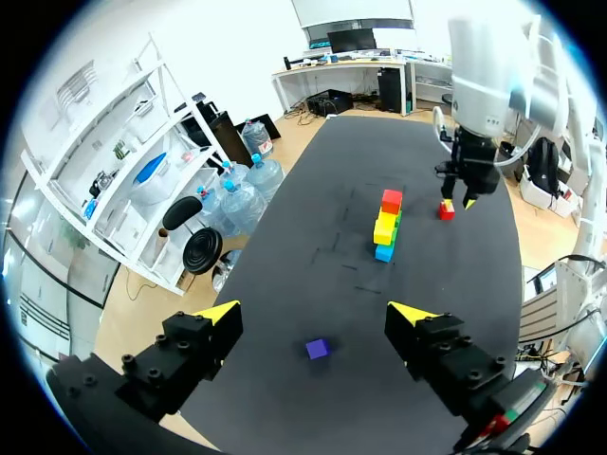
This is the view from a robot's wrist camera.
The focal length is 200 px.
**Question:** At what distance from the camera does the point at x=424, y=287 appear?
**Answer:** Estimated at 0.325 meters.

**Question:** Which one is closer up, the point at x=296, y=105 or the point at x=315, y=279?
**Answer:** That's the point at x=315, y=279.

**Question:** Going by depth from the camera, is the point at x=308, y=317 the nearer one relative to the point at x=245, y=189?
**Answer:** yes

